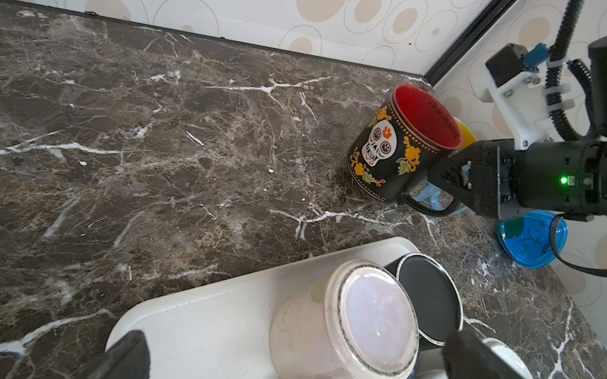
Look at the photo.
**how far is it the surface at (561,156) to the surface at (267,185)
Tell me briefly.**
Straight line: 11.5 in.

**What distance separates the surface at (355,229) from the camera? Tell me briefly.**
Close to 16.5 in.

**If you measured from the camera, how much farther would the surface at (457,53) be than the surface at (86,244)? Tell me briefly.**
19.5 in, approximately.

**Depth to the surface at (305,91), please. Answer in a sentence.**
The depth is 20.6 in.

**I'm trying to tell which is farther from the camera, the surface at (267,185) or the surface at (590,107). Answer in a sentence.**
The surface at (267,185) is more distant.

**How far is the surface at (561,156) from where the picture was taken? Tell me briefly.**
Depth: 9.6 in.

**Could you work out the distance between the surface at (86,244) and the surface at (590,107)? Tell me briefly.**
Estimated: 17.0 in.

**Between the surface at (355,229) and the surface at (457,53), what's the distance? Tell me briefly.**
Somewhere around 23.8 in.

